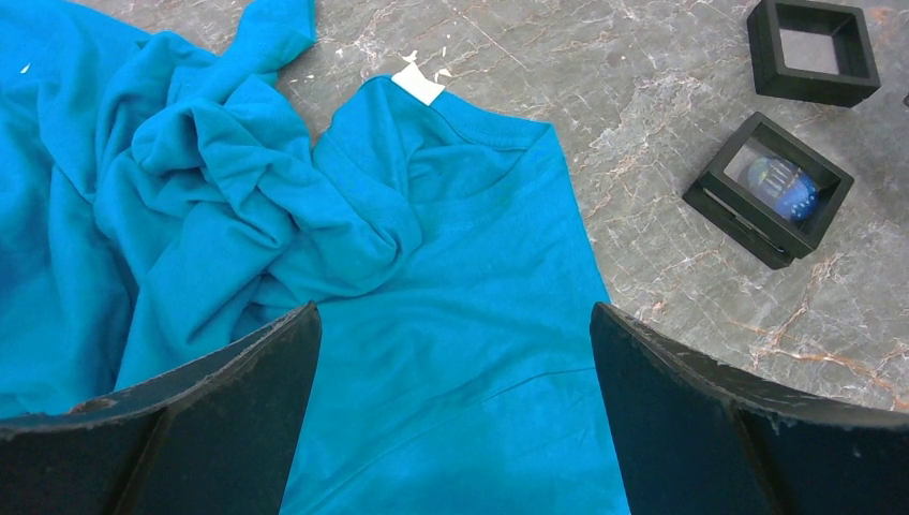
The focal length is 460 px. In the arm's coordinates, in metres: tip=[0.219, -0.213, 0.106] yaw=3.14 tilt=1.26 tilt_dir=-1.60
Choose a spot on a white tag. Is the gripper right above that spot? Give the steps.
White tag: at (408, 77)
Going straight down, the gripper lands at: (446, 362)
Error right in the image ~ -0.022 m
Error up in the image ~ 0.157 m
Image right, in the arm's axes = (cos(yaw), sin(yaw)) = (cos(3.14), sin(3.14)) = (-1.000, 0.002)
Image up, in the arm's axes = (-sin(yaw), cos(yaw)) = (-0.002, -1.000)
Move = error right * image right + error up * image up = -0.022 * (-1.000, 0.002) + 0.157 * (-0.002, -1.000) = (0.022, -0.157) m
New position = tip + move = (0.219, -0.213) + (0.022, -0.157) = (0.241, -0.370) m
Length of the move = sqrt(0.022**2 + (-0.157)**2) = 0.159 m
Lined up (within 0.02 m)? 0.159 >= 0.02, so no
